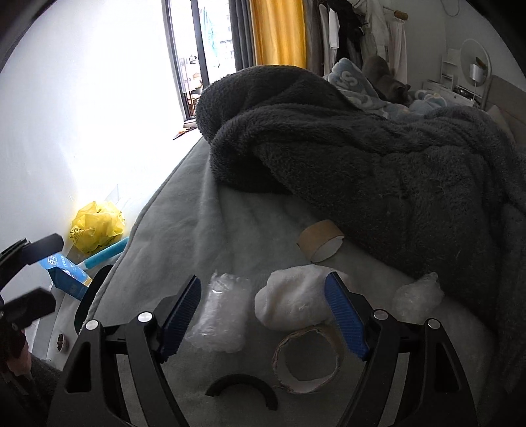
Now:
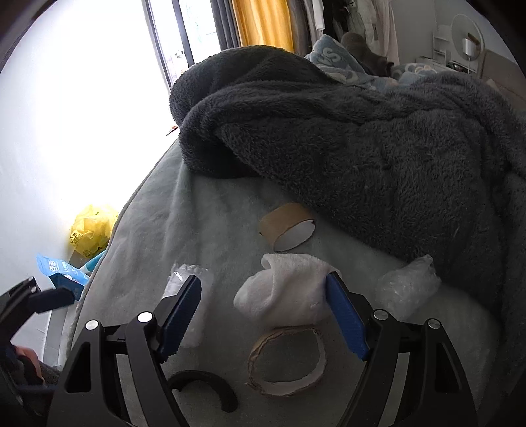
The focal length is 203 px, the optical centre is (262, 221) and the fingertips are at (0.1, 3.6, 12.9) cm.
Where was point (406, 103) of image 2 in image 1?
[422, 139]
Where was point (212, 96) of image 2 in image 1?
[252, 113]
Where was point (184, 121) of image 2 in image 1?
[219, 133]
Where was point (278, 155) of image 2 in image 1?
[315, 178]
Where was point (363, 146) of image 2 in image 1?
[386, 177]
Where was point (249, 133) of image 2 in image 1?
[290, 155]
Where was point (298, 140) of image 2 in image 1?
[333, 167]
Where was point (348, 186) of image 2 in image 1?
[373, 211]
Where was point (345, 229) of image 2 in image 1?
[366, 248]
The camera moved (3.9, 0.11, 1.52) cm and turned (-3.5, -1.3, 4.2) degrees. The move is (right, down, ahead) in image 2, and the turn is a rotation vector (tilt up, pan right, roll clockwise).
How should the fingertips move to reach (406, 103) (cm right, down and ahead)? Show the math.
Same point in image 1: (422, 139)
Lens distortion: too large to triangulate
Estimated depth ≈ 15.9 cm
Right of the camera ≈ 16.6 cm
Down from the camera ≈ -13.6 cm
From the fingertips = (right, down, depth) − fingertips = (16.6, -13.6, 15.9) − (0.1, 3.6, 12.9) = (16.5, -17.2, 3.0) cm
Is that point where the fingertips would close? no
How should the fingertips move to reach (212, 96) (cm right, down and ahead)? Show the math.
Same point in image 1: (252, 113)
Lens distortion: too large to triangulate
Estimated depth ≈ 18.5 cm
Right of the camera ≈ -5.5 cm
Down from the camera ≈ -13.7 cm
From the fingertips = (right, down, depth) − fingertips = (-5.5, -13.7, 18.5) − (0.1, 3.6, 12.9) = (-5.6, -17.3, 5.6) cm
Is that point where the fingertips would close? no
